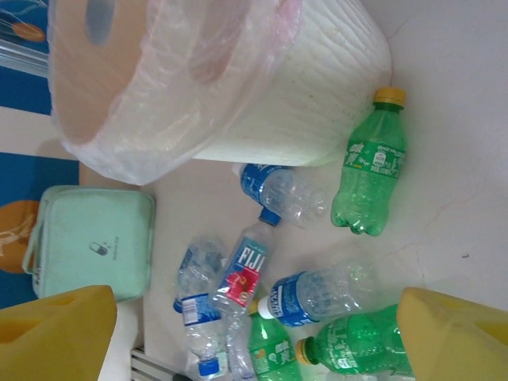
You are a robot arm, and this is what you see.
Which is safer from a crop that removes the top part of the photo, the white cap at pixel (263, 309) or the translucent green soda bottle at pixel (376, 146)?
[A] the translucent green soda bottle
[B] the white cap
[B] the white cap
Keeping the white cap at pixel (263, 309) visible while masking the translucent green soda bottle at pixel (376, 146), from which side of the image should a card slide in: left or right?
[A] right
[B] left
[A] right
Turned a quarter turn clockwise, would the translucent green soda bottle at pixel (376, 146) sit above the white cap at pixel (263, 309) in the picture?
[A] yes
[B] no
[B] no
